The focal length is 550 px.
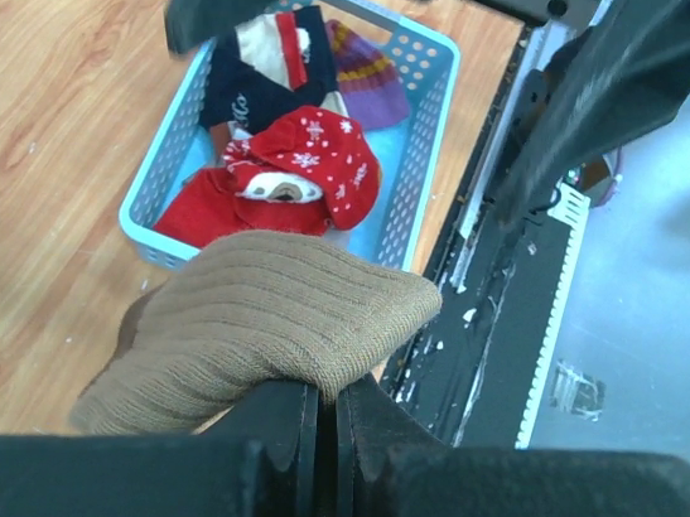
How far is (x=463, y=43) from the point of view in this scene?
64.6cm

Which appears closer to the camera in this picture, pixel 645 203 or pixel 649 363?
pixel 649 363

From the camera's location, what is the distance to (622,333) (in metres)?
0.562

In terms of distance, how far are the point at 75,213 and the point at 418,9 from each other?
1.465ft

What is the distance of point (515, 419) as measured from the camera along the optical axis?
0.490 meters

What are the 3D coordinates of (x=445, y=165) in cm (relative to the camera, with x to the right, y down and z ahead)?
(10.4, -9.6, 57.5)

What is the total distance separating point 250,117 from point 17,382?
0.934ft

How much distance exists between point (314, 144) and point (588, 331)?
332 millimetres

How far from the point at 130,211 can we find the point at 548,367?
397 millimetres

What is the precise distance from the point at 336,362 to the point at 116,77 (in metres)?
0.484

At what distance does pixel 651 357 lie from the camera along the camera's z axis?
1.843ft

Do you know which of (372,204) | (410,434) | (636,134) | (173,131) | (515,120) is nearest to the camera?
(410,434)

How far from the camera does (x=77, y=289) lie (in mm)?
420

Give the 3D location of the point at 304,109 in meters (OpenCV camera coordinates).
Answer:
(-0.035, -0.126, 0.465)

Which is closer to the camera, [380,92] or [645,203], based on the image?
[380,92]

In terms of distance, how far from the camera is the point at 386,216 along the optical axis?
51.2 centimetres

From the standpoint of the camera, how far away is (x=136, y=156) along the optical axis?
47.5 centimetres

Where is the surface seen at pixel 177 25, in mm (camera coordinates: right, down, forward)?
(-42, -58, 137)

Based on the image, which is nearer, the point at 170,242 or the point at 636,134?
the point at 636,134

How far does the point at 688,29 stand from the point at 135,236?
0.323m

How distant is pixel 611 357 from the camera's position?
1.795 ft

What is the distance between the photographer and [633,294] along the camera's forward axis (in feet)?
1.921

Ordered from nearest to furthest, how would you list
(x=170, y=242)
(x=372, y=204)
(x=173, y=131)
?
(x=170, y=242) → (x=173, y=131) → (x=372, y=204)
